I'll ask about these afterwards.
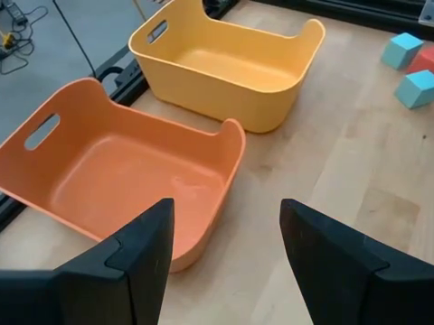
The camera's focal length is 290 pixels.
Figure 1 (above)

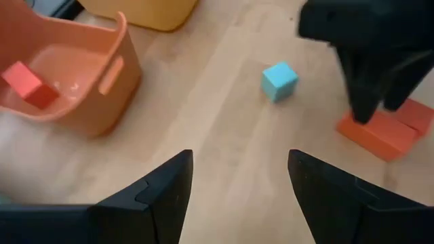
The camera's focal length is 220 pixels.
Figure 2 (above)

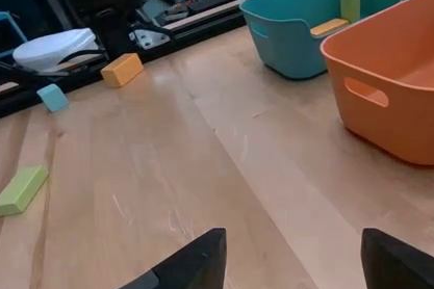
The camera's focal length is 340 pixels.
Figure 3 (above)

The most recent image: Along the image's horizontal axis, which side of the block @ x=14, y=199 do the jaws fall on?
right
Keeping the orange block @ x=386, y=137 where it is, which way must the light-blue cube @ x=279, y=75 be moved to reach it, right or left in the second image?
right
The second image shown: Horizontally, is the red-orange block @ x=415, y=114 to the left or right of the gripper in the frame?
right
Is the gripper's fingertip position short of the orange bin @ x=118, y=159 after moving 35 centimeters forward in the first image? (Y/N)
N
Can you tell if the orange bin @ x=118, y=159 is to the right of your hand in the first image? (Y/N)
N
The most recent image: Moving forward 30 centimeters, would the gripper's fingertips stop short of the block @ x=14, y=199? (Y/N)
N
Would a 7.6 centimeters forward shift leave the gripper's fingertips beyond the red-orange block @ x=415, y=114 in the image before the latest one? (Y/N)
N
